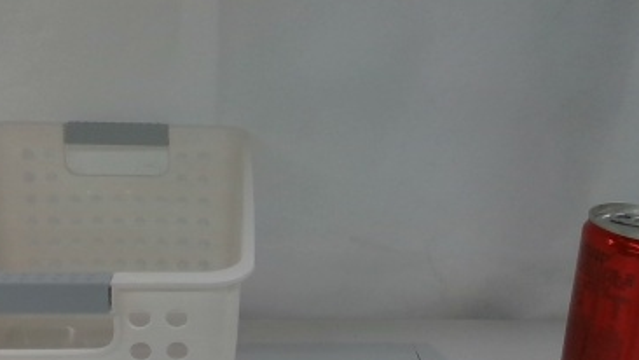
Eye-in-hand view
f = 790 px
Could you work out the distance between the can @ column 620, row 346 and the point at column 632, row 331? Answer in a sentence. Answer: In the real scene, the can @ column 620, row 346 and the point at column 632, row 331 are separated by 10mm, point to point.
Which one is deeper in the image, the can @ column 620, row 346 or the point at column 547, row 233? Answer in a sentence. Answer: Checking the point at column 547, row 233 against the can @ column 620, row 346, the farther from the camera turns out to be the point at column 547, row 233.
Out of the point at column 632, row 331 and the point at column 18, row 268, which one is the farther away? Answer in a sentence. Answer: Of the point at column 632, row 331 and the point at column 18, row 268, the more remote from the camera is the point at column 18, row 268.
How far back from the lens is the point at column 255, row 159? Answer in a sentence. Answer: In camera coordinates, the point at column 255, row 159 has a depth of 551mm.
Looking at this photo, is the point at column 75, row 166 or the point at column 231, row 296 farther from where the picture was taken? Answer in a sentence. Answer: When the point at column 75, row 166 and the point at column 231, row 296 are compared by camera distance, the farther is the point at column 75, row 166.
